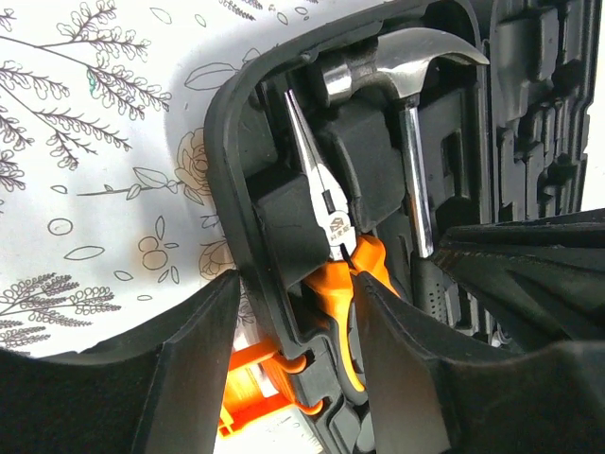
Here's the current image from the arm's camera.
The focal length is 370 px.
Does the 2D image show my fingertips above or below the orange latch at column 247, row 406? Above.
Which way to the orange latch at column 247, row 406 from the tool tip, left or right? Left.
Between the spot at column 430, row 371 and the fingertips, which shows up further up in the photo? The fingertips.
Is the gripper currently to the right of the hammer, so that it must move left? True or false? False.
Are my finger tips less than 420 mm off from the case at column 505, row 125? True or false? True.
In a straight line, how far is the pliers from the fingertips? 33 mm.
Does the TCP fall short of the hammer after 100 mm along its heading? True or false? False.
